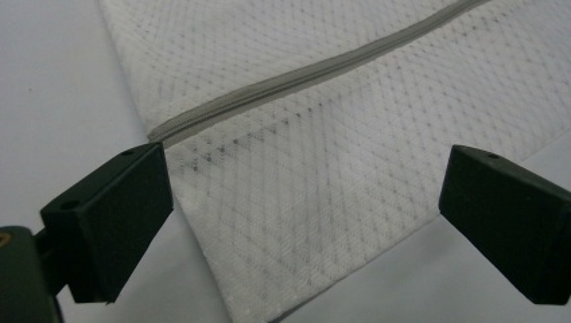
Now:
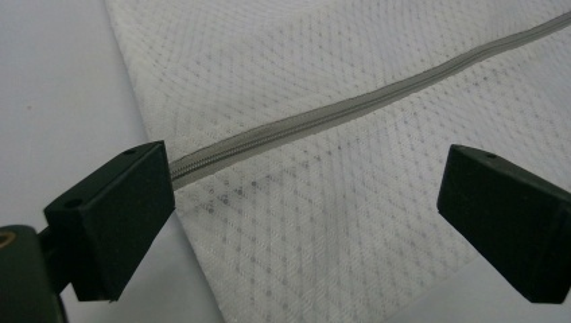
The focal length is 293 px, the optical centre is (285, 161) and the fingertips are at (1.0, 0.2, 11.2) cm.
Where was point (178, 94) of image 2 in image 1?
[163, 65]
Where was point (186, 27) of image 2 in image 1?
[171, 4]
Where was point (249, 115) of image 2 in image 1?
[231, 79]
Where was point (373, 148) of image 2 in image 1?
[356, 104]
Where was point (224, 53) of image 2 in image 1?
[207, 24]
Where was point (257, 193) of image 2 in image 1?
[239, 149]
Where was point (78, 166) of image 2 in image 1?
[75, 138]
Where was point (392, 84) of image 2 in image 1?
[376, 40]
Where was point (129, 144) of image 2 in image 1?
[122, 120]
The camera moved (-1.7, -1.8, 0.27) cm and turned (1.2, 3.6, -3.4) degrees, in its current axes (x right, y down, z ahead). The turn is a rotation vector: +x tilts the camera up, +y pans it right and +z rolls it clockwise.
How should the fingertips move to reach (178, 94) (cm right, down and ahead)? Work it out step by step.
In image 1: (163, 65)
Lens distortion: small
Corrected for the turn = (163, 65) rotated by (-1.2, -3.6, 3.4) degrees = (148, 61)
Disparity in y = 61 - 94 = -33 px
Pixels from centre = 61 - 161 = -100 px
Depth = (focal length * move down - pixels from centre * move ahead) / disparity = (293 * (-1.8) - (-100) * 0.27) / (-33) = (-527.4 - (-27)) / (-33) = -500.4 / (-33) = 15.2 cm
Right of the camera = (x - centre x) * depth / focal length = (178 - 285) * 15.2 / 293 = -5.6 cm
Down from the camera = (y - centre y) * depth / focal length = (94 - 161) * 15.2 / 293 = -3.5 cm
From the fingertips = (right, down, depth) - fingertips = (-5.6, -3.5, 15.2) - (1.0, 0.2, 11.2) = (-6.6, -3.7, 4.0) cm
Between the fingers? no
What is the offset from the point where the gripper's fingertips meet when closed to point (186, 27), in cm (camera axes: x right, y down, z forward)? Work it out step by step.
In image 1: (171, 4)
Lens distortion: small
Corrected for the turn = (171, 4) rotated by (-1.2, -3.6, 3.4) degrees = (160, 1)
Disparity in x = 160 - 186 = -26 px
Pixels from centre = 160 - 285 = -125 px
Depth = (focal length * move right - pixels from centre * move ahead) / disparity = (293 * (-1.7) - (-125) * 0.27) / (-26) = (-498.1 - (-33.75)) / (-26) = -464.35 / (-26) = 17.9 cm
Right of the camera = (x - centre x) * depth / focal length = (186 - 285) * 17.9 / 293 = -6.0 cm
Down from the camera = (y - centre y) * depth / focal length = (27 - 161) * 17.9 / 293 = -8.2 cm
From the fingertips = (right, down, depth) - fingertips = (-6.0, -8.2, 17.9) - (1.0, 0.2, 11.2) = (-7.0, -8.4, 6.7) cm
Between the fingers? no
